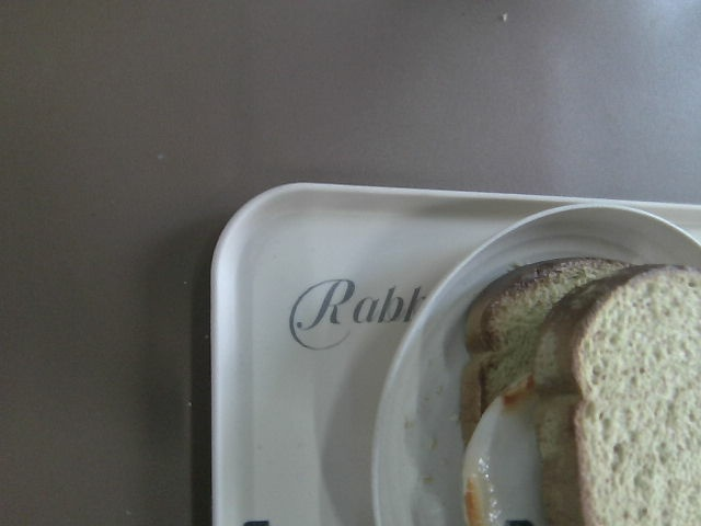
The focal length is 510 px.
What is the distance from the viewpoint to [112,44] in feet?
0.602

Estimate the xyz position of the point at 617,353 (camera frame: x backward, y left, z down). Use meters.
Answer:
(-0.159, -0.083, 0.027)

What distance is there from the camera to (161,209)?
0.188m

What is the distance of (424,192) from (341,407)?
0.093 meters

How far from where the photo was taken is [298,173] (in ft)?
0.662

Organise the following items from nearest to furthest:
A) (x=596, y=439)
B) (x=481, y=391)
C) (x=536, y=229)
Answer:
1. (x=596, y=439)
2. (x=481, y=391)
3. (x=536, y=229)

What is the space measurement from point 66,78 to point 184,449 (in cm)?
13.9

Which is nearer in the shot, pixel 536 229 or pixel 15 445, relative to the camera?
pixel 15 445

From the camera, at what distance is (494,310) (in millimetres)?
183

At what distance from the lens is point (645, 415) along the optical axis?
0.161m

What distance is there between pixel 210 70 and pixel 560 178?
0.161m

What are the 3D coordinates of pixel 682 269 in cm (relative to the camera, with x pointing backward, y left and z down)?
(-17.2, -11.3, 0.1)

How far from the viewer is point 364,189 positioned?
20.1 cm

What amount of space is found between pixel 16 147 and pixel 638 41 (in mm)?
283

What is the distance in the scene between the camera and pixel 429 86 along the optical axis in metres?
0.221

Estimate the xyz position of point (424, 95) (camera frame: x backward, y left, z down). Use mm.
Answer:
(-220, -32, -73)

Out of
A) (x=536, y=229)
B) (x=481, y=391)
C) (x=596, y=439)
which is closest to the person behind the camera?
(x=596, y=439)

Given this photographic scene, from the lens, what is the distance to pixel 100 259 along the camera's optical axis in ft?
0.593

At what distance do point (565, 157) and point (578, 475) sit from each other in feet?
0.487

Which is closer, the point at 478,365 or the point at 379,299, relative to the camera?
the point at 478,365

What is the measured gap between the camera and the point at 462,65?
22.6 cm

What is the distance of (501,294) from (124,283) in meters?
0.136
